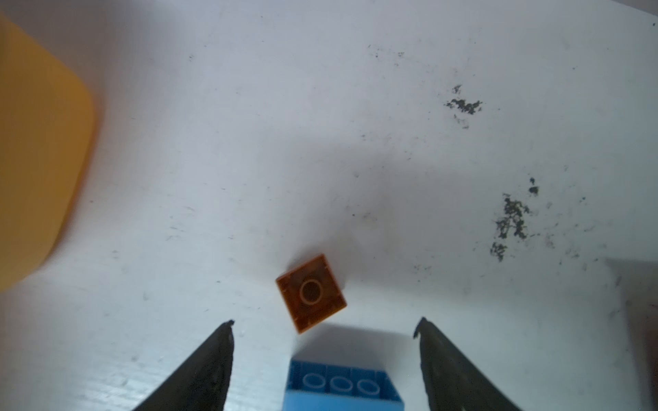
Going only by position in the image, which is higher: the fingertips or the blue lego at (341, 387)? The fingertips
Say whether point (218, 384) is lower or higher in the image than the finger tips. Lower
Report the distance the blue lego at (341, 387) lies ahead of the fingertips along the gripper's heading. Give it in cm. 1.6cm
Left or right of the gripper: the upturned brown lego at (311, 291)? Left
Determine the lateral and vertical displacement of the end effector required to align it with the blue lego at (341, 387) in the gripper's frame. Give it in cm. Right by 0.8cm / down by 6.7cm
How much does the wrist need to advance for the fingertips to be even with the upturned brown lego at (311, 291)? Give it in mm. 39mm
